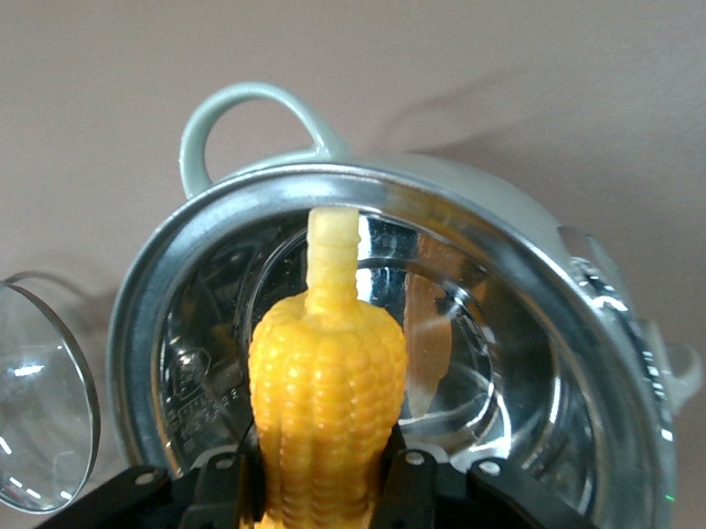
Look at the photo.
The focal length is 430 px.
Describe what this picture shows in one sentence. A black gripper holds a yellow toy corn cob in front of a pale green pot with handles and a shiny metallic interior, with a round clear glass object at the left.
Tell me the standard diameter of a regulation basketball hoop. 18 inches (about 46 cm)
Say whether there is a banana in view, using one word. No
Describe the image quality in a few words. Slightly soft and grainy, with bright reflections.
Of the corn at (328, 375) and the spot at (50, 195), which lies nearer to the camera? The corn at (328, 375)
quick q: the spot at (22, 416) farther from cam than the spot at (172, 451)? Yes
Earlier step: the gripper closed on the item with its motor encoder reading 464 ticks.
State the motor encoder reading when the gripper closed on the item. The motor encoder read 464 ticks.
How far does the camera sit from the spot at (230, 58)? About 29 centimetres
